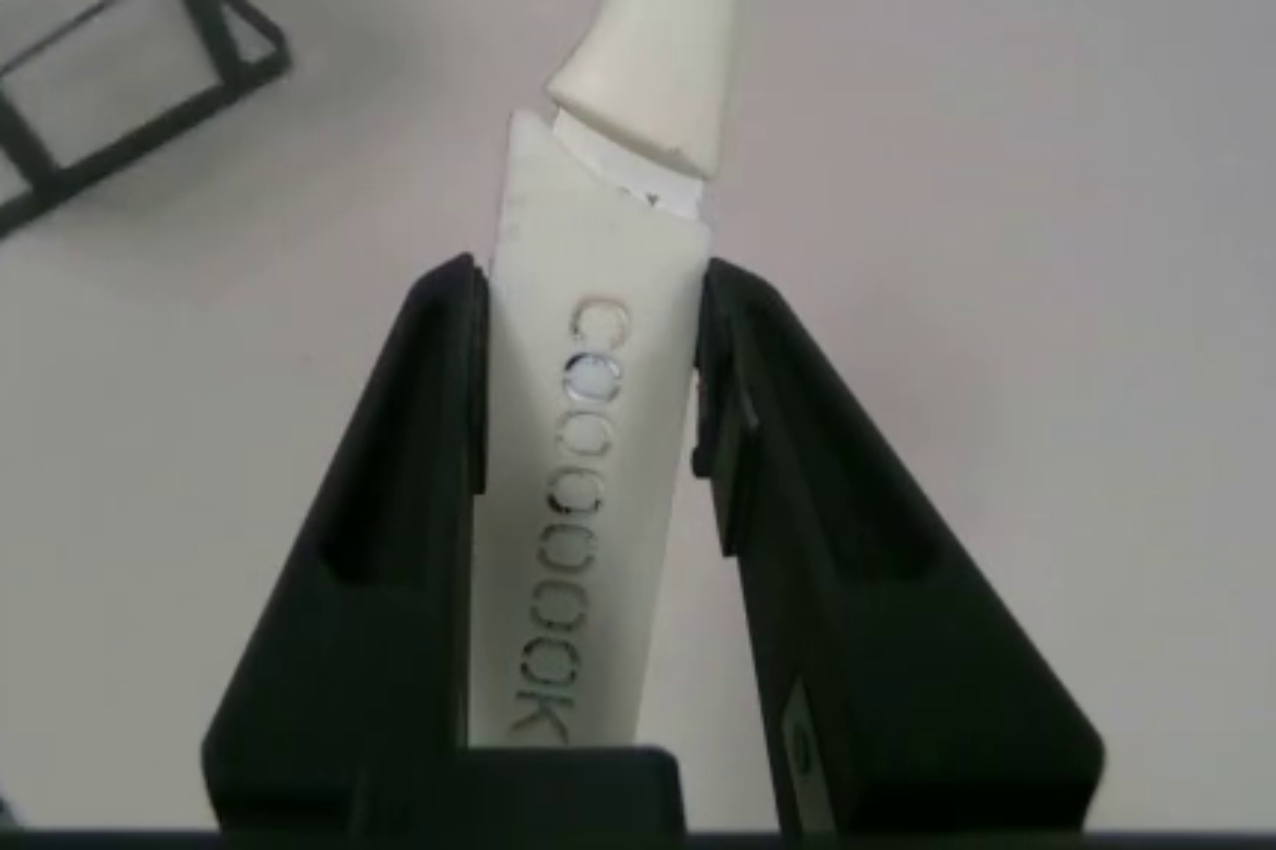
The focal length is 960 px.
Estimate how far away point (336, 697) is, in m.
0.07
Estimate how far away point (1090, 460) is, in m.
0.26
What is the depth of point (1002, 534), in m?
0.25
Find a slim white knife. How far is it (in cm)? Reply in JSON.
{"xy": [599, 262], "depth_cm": 11.4}
